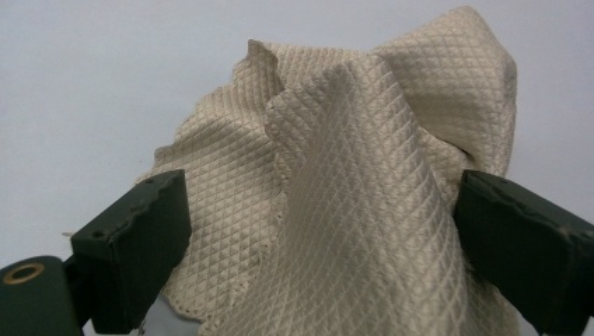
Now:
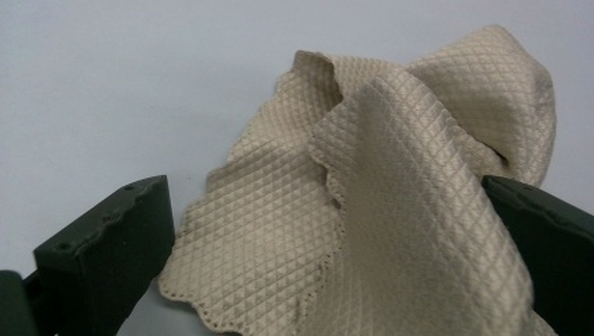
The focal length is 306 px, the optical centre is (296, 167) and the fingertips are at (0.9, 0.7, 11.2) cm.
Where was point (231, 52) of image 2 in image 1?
[193, 46]
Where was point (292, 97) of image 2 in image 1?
[246, 85]
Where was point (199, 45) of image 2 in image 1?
[164, 40]
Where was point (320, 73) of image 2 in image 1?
[268, 64]
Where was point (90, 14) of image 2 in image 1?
[69, 15]
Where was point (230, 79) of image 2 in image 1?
[189, 70]
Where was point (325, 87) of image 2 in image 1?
[274, 78]
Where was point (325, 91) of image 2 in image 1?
[274, 82]
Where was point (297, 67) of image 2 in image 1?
[252, 55]
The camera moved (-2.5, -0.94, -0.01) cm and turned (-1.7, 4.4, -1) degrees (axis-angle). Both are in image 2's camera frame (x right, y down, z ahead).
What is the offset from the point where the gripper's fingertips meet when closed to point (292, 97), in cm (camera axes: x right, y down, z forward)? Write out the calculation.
In image 1: (246, 85)
Lens distortion: small
Without the rotation = (246, 85) rotated by (1.7, -4.4, 1) degrees = (223, 73)
Disparity in x = 223 - 292 = -69 px
Pixels from centre = 223 - 296 = -73 px
Depth = (focal length * move right - pixels from centre * move ahead) / disparity = (306 * (-2.5) - (-73) * (-0.01)) / (-69) = (-765 - 0.73) / (-69) = -765.73 / (-69) = 11.1 cm
Right of the camera = (x - centre x) * depth / focal length = (292 - 296) * 11.1 / 306 = -0.1 cm
Down from the camera = (y - centre y) * depth / focal length = (97 - 167) * 11.1 / 306 = -2.5 cm
From the fingertips = (right, down, depth) - fingertips = (-0.1, -2.5, 11.1) - (0.9, 0.7, 11.2) = (-1.0, -3.2, -0.1) cm
Between the fingers? no
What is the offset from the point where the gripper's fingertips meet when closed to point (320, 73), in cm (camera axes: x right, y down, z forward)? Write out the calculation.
In image 1: (268, 64)
Lens distortion: small
Without the rotation = (268, 64) rotated by (1.7, -4.4, 1) degrees = (246, 52)
Disparity in x = 246 - 320 = -74 px
Pixels from centre = 246 - 296 = -50 px
Depth = (focal length * move right - pixels from centre * move ahead) / disparity = (306 * (-2.5) - (-50) * (-0.01)) / (-74) = (-765 - 0.5) / (-74) = -765.5 / (-74) = 10.3 cm
Right of the camera = (x - centre x) * depth / focal length = (320 - 296) * 10.3 / 306 = 0.8 cm
Down from the camera = (y - centre y) * depth / focal length = (73 - 167) * 10.3 / 306 = -3.2 cm
From the fingertips = (right, down, depth) - fingertips = (0.8, -3.2, 10.3) - (0.9, 0.7, 11.2) = (-0.1, -3.9, -0.9) cm
Between the fingers? no
